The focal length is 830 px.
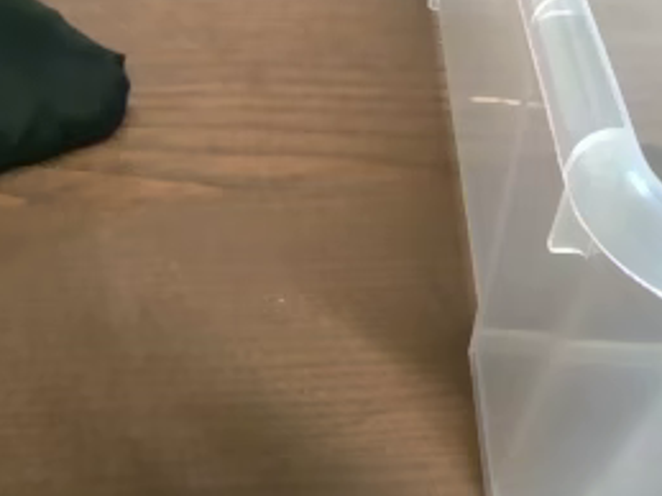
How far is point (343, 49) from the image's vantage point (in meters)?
0.388

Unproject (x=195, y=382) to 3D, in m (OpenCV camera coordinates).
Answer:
(-0.043, 0.042, 0.255)

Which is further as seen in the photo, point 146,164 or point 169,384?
point 146,164

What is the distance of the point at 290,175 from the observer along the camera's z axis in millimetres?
326

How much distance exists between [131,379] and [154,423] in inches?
0.69

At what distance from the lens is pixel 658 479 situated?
19.2 centimetres

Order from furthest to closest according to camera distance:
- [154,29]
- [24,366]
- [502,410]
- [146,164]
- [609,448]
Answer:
[154,29]
[146,164]
[24,366]
[502,410]
[609,448]

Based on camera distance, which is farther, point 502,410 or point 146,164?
point 146,164

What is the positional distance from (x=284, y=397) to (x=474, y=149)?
0.114m

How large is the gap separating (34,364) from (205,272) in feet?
0.218

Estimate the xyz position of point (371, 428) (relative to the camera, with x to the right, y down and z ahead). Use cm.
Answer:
(1.2, 5.4, 25.3)

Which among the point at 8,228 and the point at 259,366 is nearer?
the point at 259,366

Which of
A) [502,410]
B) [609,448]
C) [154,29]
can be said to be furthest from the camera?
[154,29]

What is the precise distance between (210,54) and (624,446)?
10.25 inches

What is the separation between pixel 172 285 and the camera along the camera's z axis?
28.1 cm

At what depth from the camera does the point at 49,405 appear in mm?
242

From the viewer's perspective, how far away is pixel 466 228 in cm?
31.6

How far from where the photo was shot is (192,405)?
0.249 metres

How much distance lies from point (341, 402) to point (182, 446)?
0.167ft

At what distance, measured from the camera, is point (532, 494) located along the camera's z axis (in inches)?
8.30

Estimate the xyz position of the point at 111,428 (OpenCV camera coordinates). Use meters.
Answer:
(-0.066, 0.054, 0.240)

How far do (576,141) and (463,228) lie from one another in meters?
0.176

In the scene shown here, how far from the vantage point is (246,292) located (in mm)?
282
